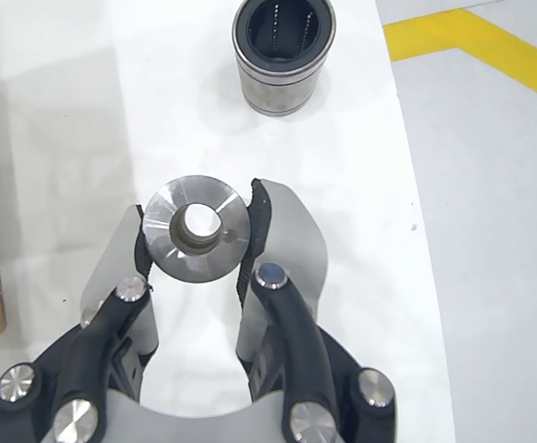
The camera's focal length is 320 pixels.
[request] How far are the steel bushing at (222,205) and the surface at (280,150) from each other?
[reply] 0.128 m
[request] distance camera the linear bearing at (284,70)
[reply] 0.153 m
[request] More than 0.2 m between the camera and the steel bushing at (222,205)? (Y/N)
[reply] N
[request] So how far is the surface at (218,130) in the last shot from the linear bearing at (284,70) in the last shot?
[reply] 0.084 m
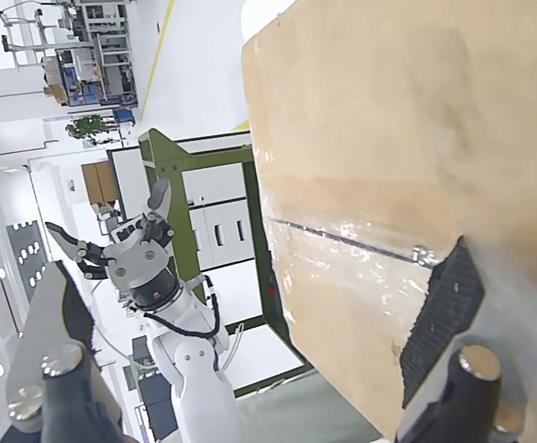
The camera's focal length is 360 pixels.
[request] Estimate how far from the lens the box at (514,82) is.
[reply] 0.095 m
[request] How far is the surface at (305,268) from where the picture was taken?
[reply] 0.243 m
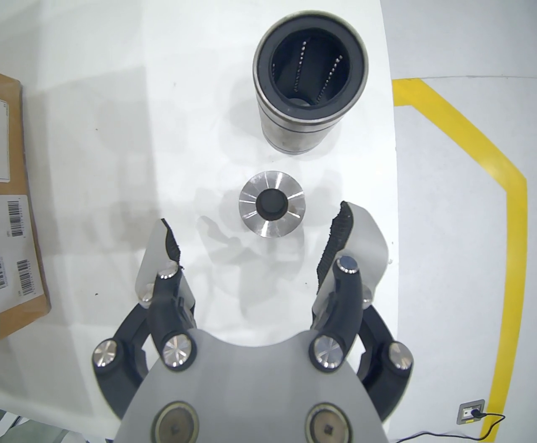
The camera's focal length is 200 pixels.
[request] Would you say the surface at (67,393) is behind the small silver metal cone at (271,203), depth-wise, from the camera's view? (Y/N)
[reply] Y
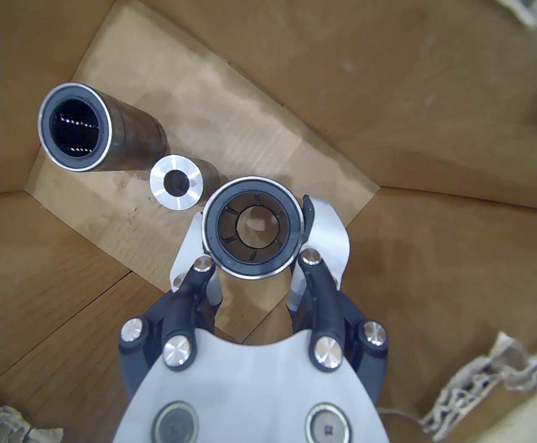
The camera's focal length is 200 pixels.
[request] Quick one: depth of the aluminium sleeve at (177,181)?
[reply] 0.144 m
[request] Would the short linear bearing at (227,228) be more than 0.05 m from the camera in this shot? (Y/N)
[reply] Y
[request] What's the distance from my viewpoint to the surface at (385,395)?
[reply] 0.073 m
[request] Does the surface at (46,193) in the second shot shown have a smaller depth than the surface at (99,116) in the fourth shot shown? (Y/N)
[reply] N
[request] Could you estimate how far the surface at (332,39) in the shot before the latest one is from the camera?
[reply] 0.084 m
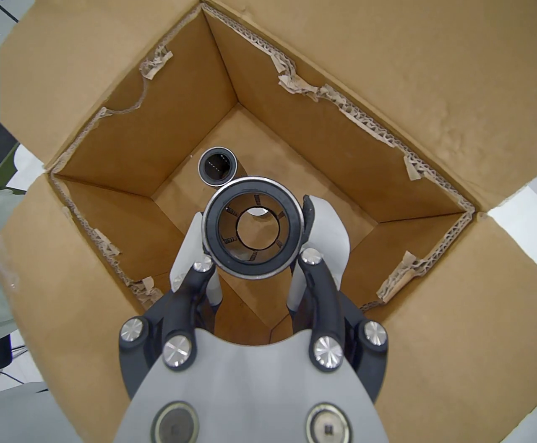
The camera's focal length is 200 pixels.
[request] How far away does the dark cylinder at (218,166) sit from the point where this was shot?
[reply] 0.264 m
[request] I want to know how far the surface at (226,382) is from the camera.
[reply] 0.052 m
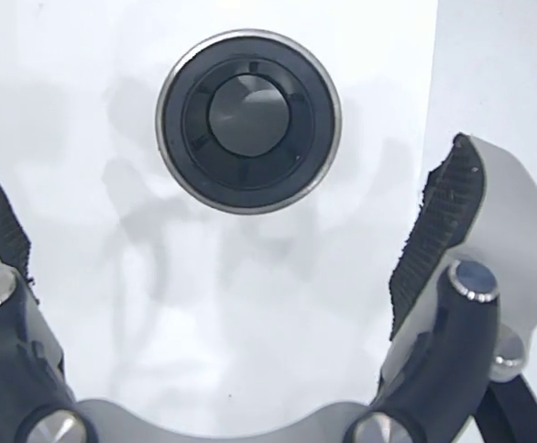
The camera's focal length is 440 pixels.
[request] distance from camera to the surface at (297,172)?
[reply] 0.121 m
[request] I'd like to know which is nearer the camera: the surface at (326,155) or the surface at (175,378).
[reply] the surface at (326,155)
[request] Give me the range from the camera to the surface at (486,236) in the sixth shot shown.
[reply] 0.087 m
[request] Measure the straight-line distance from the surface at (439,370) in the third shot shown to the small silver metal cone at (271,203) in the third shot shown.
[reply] 1.122 m
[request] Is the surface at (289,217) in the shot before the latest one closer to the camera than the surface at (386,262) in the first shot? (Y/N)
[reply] Y
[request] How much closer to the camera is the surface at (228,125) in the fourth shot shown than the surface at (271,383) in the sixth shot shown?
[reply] 0.039 m
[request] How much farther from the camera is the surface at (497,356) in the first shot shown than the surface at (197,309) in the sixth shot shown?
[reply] 0.585 m
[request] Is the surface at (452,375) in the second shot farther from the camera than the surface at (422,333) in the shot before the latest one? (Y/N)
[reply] N
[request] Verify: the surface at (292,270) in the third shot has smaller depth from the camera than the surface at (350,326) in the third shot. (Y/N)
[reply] N
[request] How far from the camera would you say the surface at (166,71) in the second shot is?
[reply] 3.914 m
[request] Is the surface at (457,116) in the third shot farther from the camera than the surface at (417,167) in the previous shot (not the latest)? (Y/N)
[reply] Y
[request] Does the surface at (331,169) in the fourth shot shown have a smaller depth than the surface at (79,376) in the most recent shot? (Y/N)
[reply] Y
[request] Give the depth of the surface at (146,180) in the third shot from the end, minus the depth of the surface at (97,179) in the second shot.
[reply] -1.506 m
